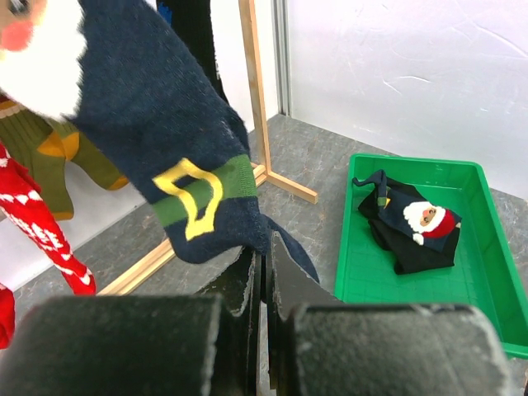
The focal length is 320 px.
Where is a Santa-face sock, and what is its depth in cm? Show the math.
Position in the image: (415, 256)
Endpoints: (362, 202), (453, 261)
Size in the image = √((453 - 362)² + (261 - 202)²) = 108 px
Physical size ≈ 18.6 cm
Depth = focal length · physical size / size in the image = 320 · 18.6 / 108 = 55.1 cm
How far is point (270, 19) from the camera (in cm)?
80.0
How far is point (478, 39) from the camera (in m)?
0.57
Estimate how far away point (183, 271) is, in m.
0.57
